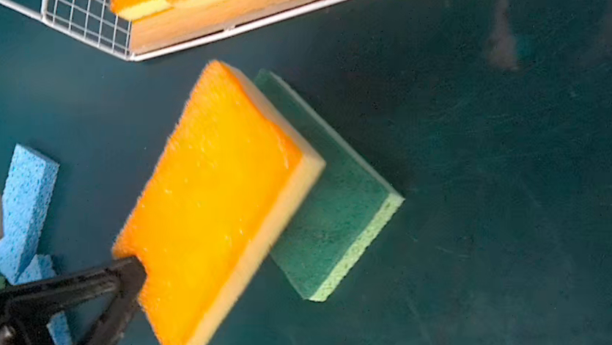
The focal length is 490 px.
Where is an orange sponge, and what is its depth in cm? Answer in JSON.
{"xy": [238, 170], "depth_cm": 21.0}
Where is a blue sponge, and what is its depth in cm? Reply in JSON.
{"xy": [33, 170], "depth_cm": 49.2}
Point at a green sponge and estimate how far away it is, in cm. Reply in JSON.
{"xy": [350, 204], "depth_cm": 25.1}
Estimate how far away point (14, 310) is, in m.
0.238
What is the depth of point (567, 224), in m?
0.206
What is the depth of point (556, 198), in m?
0.209
